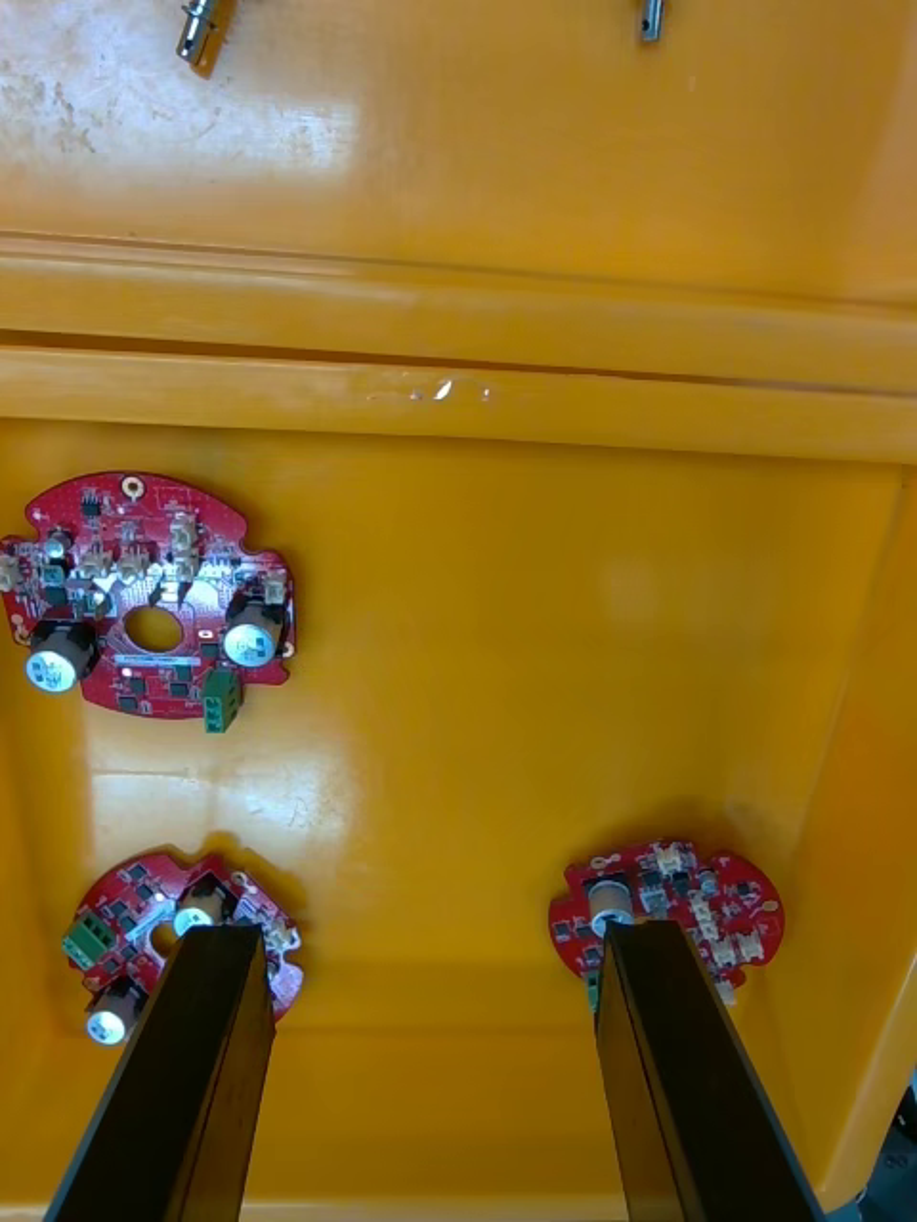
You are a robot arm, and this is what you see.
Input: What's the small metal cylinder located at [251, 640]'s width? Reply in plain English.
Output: To grasp the small metal cylinder located at [251, 640], the gripper must open about 0.6 inches.
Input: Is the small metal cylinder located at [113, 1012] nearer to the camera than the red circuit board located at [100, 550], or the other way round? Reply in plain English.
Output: Between the red circuit board located at [100, 550] and the small metal cylinder located at [113, 1012], the lens is nearest to the red circuit board.
